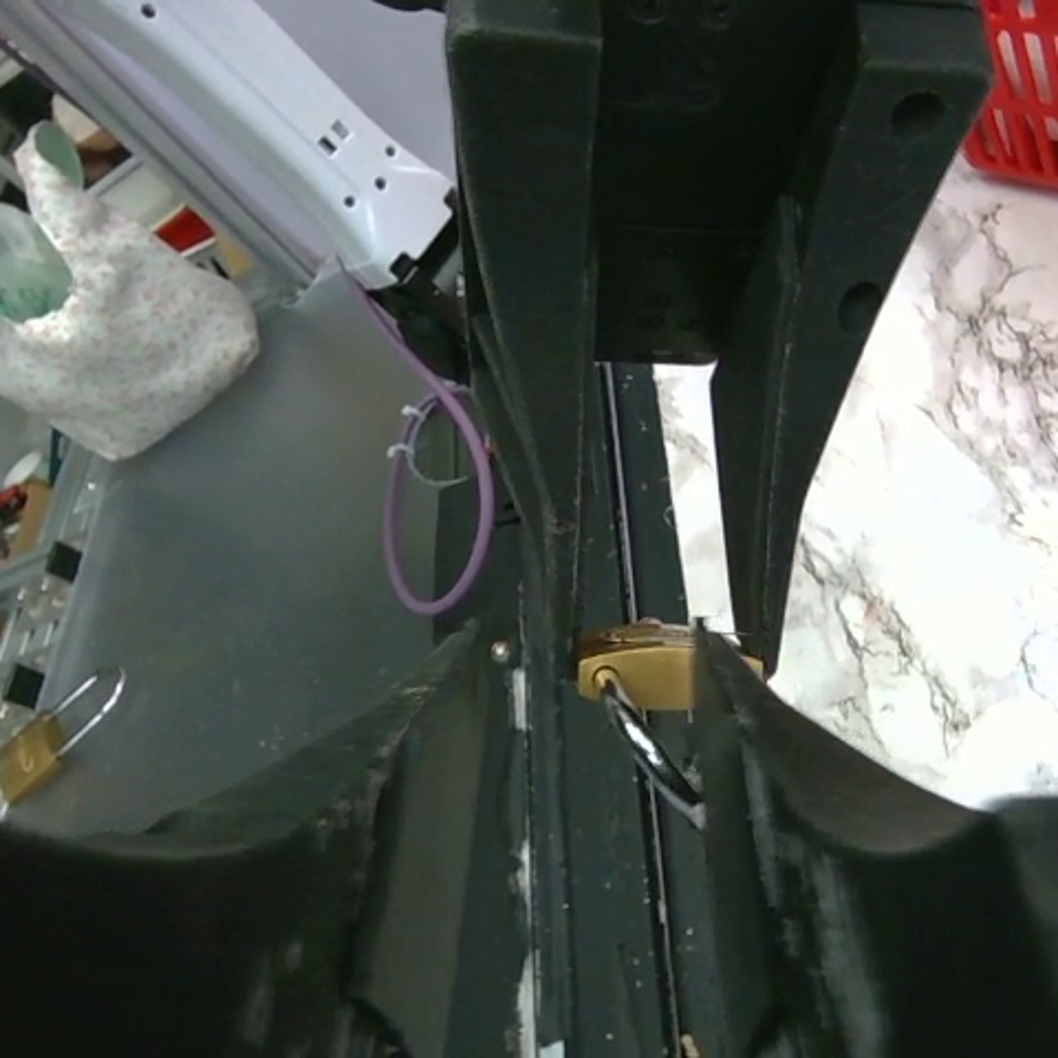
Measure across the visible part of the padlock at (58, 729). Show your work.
Actual span ≈ 11.7 cm
Edges: (1, 787), (118, 670)
Span in pixels = √((118 − 1)² + (787 − 670)²) = 165 px
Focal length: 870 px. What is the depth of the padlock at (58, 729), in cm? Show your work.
Depth = focal length × actual span / span in pixels = 870 × 11.7 / 165 = 61.7 cm
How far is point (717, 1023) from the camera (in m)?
0.070
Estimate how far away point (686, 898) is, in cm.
8.7
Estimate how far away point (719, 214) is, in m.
0.163
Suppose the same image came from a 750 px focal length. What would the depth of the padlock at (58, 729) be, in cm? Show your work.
Depth = focal length × actual span / span in pixels = 750 × 11.7 / 165 = 53.2 cm
